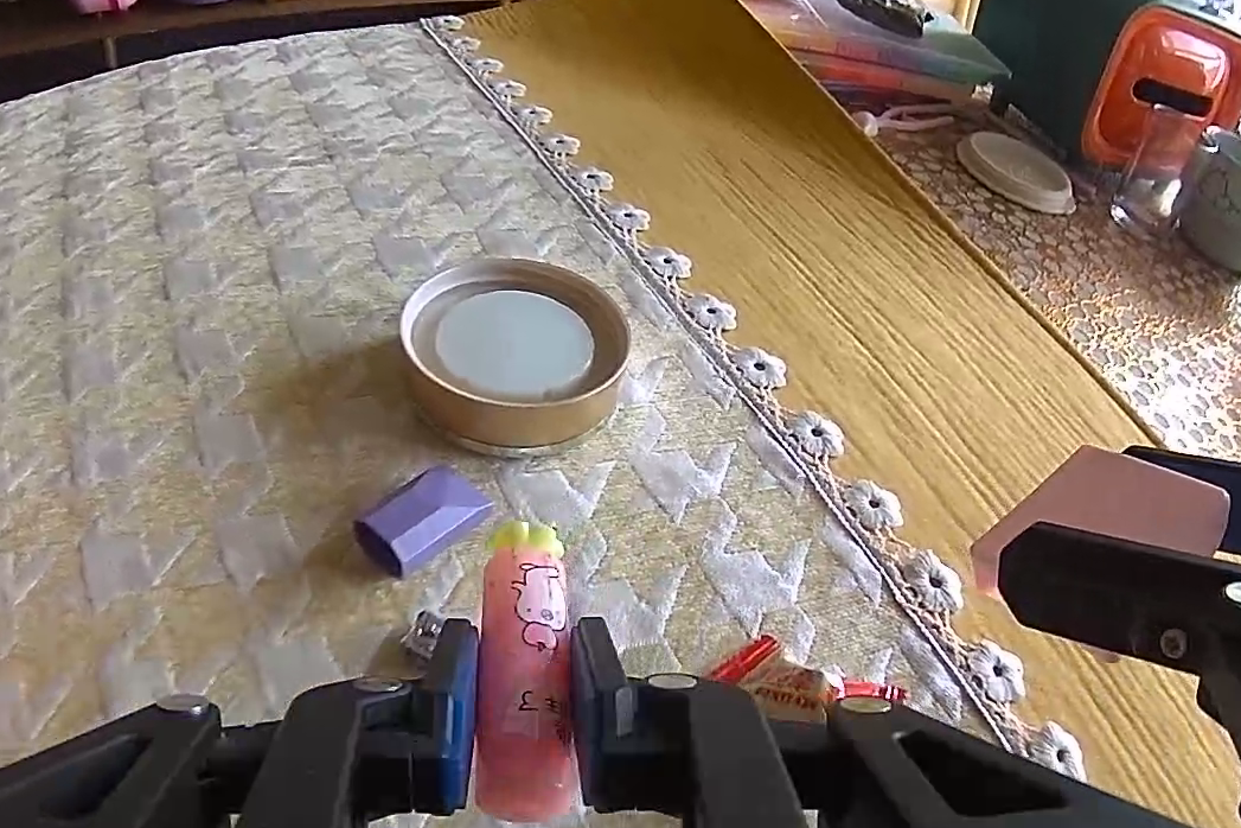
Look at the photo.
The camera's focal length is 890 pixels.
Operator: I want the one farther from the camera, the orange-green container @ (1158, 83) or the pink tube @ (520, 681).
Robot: the orange-green container
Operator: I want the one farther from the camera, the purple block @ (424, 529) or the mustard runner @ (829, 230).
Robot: the mustard runner
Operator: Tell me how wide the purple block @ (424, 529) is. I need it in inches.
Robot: 0.9 inches
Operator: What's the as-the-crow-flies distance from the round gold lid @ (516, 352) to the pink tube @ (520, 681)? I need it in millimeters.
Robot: 169 millimeters
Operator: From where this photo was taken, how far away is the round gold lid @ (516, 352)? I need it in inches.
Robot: 11.3 inches
